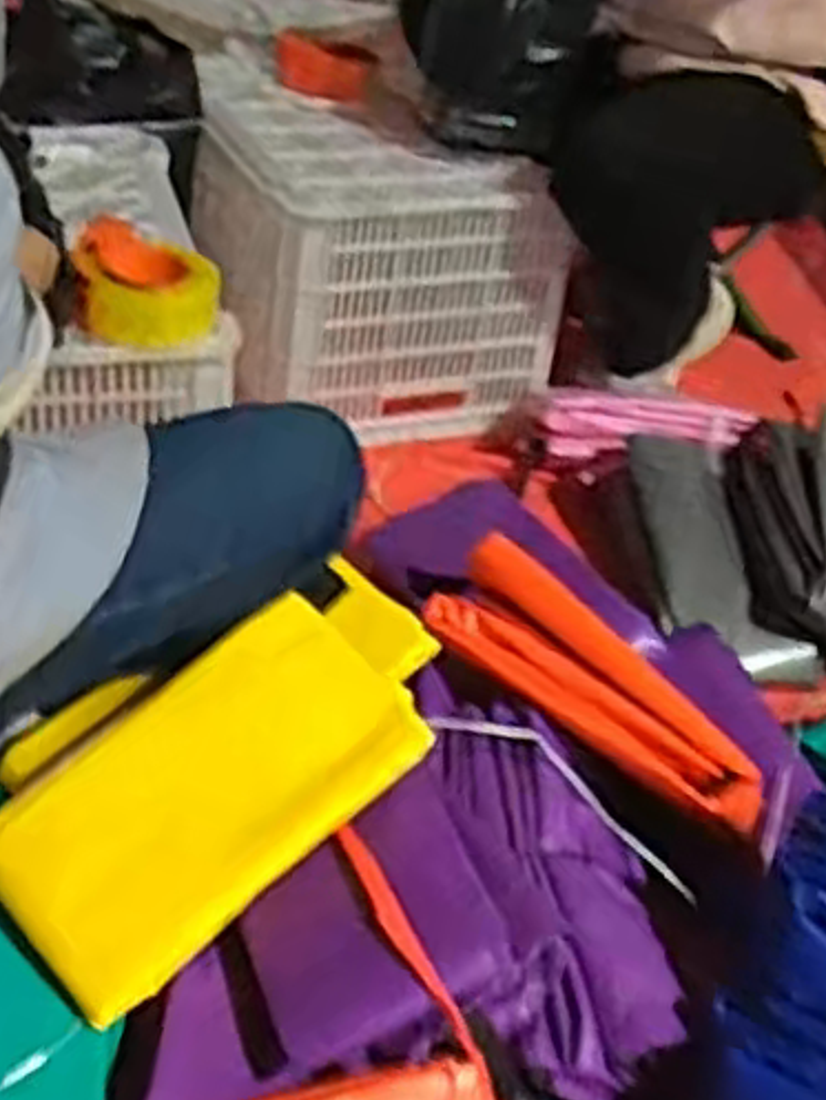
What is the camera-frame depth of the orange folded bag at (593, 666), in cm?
108.5
